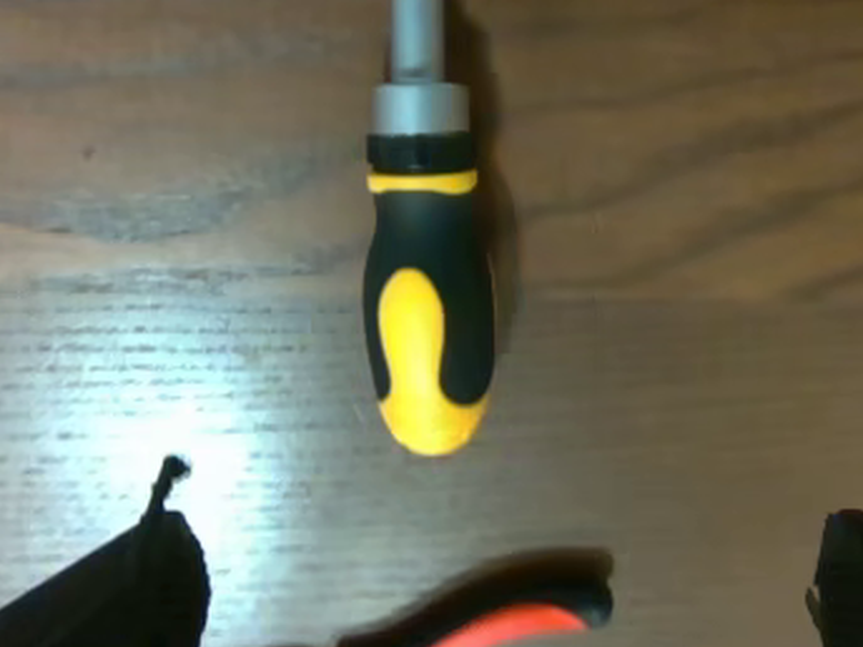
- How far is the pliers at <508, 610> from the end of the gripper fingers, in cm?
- About 14.3 centimetres.
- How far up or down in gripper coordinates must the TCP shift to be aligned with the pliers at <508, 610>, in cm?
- Down: 10.7 centimetres.
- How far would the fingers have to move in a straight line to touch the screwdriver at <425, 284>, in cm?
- About 9.0 centimetres.
